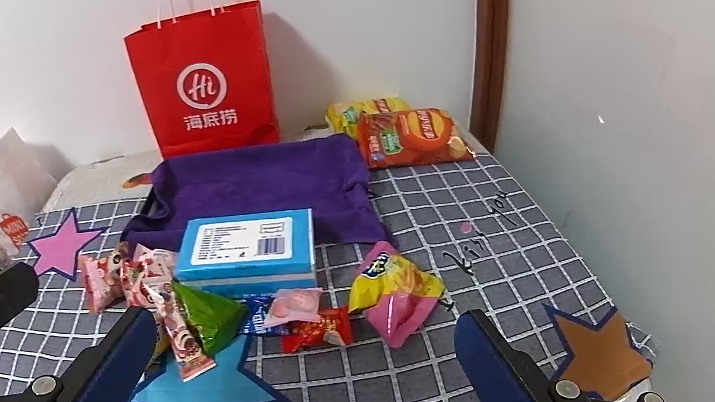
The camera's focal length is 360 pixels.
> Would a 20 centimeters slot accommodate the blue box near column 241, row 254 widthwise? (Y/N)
Y
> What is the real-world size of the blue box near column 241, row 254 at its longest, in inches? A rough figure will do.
6 inches
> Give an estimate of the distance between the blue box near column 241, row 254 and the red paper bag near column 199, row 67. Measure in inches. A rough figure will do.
13 inches
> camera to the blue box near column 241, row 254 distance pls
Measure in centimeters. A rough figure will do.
39 centimeters
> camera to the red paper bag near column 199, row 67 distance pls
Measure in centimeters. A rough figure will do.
54 centimeters
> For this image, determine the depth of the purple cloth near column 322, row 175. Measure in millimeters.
578 millimeters
